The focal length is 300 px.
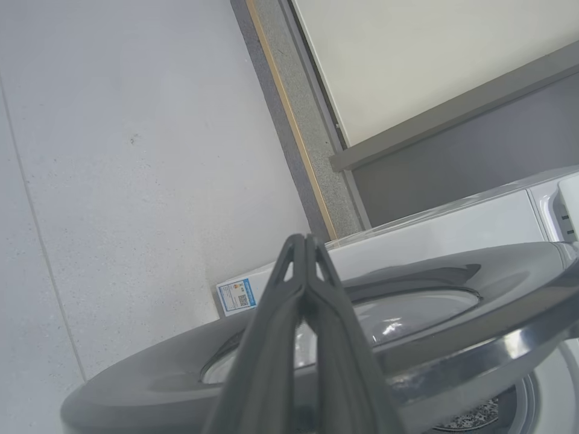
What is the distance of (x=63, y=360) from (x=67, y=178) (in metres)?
0.361

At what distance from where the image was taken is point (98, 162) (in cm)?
71.9

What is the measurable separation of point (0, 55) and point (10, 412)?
658 millimetres

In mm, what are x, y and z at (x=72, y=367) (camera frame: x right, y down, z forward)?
(-394, 275, 564)

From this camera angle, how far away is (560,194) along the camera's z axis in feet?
1.297

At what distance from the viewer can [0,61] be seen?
59.5 cm

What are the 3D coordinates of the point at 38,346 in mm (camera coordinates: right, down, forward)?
(-430, 222, 532)

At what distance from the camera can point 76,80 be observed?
72.8 cm

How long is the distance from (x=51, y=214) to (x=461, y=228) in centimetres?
75.7

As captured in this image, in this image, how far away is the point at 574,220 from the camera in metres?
0.390

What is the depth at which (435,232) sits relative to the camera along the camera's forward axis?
1.545 ft

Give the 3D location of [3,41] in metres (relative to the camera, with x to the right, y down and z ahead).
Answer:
(-0.585, -0.360, 0.609)

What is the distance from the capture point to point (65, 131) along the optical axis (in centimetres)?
67.7

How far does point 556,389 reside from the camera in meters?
0.417

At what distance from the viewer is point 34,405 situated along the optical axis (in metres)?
0.500

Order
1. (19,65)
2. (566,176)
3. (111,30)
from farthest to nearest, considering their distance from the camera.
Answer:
(111,30) > (19,65) > (566,176)

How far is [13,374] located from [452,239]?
2.414 feet

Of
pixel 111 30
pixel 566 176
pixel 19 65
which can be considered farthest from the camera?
pixel 111 30

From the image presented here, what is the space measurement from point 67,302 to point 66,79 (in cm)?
50.4

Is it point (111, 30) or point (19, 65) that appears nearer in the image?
point (19, 65)

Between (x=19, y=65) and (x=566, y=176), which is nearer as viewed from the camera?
(x=566, y=176)

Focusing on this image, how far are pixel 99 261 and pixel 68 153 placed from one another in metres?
0.246
